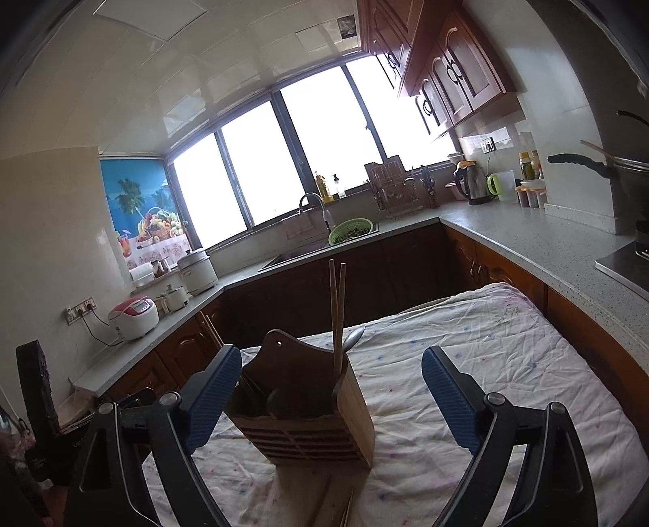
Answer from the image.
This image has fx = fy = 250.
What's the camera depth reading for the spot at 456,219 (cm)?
101.4

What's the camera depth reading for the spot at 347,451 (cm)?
22.6

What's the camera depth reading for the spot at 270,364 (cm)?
27.8

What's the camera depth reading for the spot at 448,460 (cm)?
20.2

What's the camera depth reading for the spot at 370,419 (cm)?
27.8

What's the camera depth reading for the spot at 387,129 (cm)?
176.8

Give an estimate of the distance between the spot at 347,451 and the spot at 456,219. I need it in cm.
106.8

